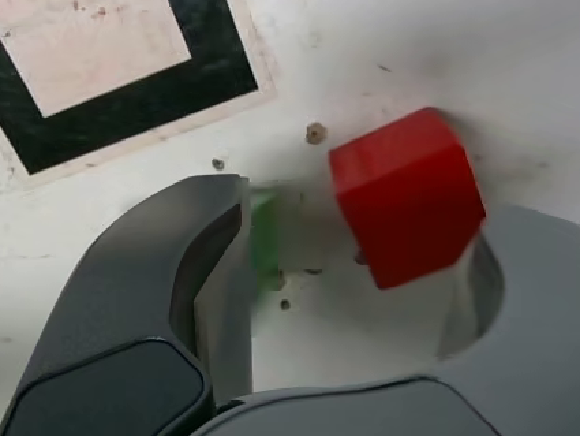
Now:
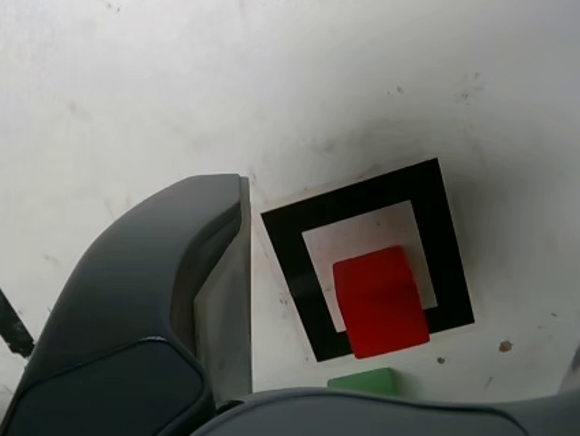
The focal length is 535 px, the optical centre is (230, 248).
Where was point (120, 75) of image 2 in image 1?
out of view
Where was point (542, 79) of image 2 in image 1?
out of view
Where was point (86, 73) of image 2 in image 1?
out of view
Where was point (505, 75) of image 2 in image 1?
out of view
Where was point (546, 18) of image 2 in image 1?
out of view
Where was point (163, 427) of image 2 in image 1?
on the gripper
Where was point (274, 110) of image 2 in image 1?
out of view
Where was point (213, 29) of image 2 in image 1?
out of view
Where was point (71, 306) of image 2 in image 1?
on the gripper
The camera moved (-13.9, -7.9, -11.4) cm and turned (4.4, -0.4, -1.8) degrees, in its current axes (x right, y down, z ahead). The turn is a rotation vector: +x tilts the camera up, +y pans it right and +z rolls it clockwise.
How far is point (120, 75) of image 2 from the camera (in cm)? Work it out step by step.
Same point in image 1: out of view, so can't triangulate
Estimated depth ≈ 26.9 cm
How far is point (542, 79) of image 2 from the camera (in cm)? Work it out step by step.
Same point in image 1: out of view, so can't triangulate
Estimated depth ≈ 24.8 cm
